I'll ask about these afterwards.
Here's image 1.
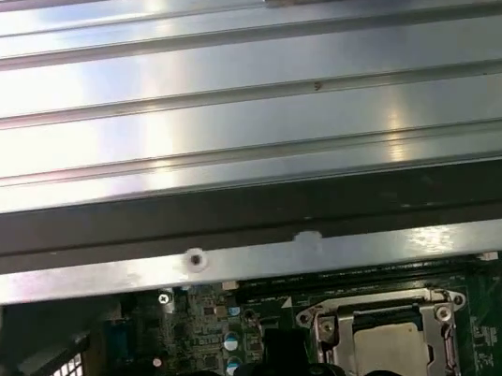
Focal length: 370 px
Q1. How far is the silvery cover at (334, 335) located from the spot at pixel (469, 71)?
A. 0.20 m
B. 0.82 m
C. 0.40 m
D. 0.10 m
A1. A.

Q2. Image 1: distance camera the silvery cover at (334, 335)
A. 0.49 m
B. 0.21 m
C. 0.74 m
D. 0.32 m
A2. B.

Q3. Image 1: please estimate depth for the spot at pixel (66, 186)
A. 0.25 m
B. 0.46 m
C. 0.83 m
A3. A.

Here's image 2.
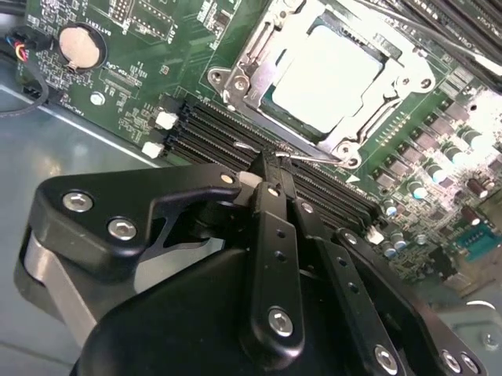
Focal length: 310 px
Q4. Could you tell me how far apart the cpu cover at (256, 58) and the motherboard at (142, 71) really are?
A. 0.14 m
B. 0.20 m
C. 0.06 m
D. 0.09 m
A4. C.

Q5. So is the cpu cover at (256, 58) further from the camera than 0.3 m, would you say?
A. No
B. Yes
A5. A.

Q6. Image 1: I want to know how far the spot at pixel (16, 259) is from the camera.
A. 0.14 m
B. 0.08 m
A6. B.

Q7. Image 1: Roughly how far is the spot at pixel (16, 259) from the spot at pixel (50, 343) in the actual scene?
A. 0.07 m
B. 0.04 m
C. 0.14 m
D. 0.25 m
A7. A.

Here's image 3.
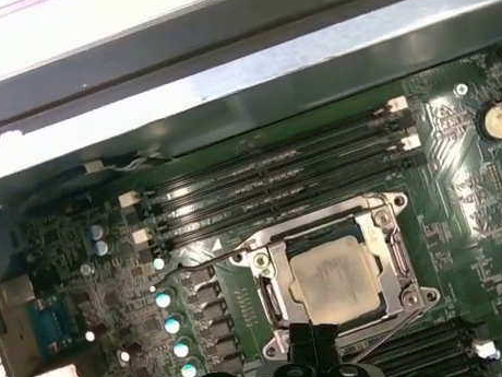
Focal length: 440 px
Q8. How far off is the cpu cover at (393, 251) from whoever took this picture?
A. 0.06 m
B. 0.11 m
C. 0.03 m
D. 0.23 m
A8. D.

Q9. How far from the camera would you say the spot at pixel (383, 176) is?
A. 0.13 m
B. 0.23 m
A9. B.

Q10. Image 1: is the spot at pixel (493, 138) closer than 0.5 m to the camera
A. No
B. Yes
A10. B.

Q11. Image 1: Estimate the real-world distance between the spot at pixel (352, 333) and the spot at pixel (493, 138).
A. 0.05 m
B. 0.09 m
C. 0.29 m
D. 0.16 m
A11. D.

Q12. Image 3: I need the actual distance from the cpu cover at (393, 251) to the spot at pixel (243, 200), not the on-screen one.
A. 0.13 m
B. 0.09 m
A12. B.

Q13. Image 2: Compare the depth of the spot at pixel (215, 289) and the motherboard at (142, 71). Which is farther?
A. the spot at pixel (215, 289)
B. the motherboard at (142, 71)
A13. B.

